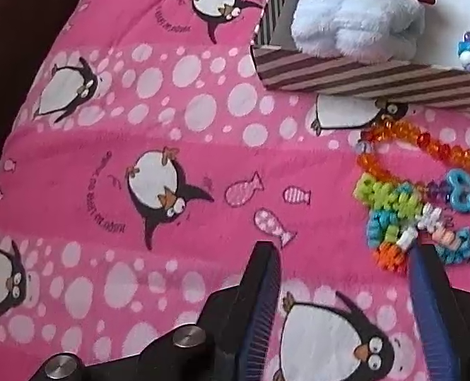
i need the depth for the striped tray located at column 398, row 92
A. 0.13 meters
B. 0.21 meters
B. 0.21 meters
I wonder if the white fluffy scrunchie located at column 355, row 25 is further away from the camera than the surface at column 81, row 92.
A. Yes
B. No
B. No
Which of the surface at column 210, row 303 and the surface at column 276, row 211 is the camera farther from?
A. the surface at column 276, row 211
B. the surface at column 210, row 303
A. the surface at column 276, row 211
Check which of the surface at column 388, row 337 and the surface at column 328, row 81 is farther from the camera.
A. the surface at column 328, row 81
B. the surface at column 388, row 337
A. the surface at column 328, row 81
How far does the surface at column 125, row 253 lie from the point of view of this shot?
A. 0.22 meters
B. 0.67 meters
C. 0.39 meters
A. 0.22 meters
